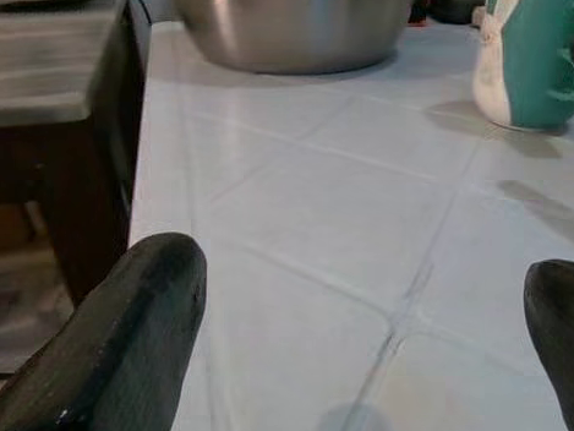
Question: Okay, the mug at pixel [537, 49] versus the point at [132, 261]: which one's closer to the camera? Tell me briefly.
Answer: Looks like the point at [132, 261].

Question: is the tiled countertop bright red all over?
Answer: no, the tiles on the countertop are white.

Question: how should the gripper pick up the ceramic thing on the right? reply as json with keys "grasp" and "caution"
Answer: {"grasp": "close gently around the body or the handle and lift straight up", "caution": "it could be breakable and may hold liquid, so keep it upright"}

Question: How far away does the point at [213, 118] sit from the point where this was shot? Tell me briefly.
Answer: Roughly 361 mm from the viewpoint.

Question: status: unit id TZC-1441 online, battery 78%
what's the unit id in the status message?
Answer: it's TZC-1441

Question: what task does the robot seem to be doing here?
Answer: it's not clear, but the open, empty gripper seems to be moving over a counter, maybe to reach for something on it.

